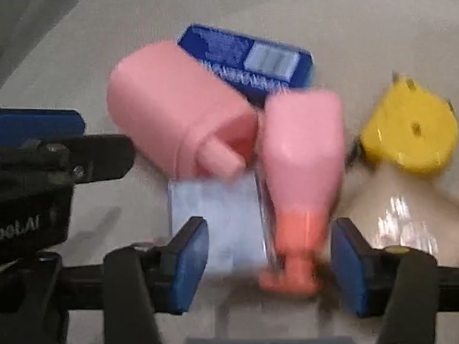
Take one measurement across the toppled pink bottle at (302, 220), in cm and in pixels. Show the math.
Physical span ≈ 10.1 cm
Endpoints: (302, 91), (302, 294)
Span in pixels = 294 − 91 = 203 px
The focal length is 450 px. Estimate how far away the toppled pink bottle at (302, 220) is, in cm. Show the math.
Depth = focal length × physical span / span in pixels = 450 × 10.1 / 203 = 22.4 cm
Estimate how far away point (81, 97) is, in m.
0.296
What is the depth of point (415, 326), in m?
0.063
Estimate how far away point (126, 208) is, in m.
0.250
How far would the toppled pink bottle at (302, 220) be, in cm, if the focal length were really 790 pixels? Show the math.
Depth = focal length × physical span / span in pixels = 790 × 10.1 / 203 = 39.3 cm
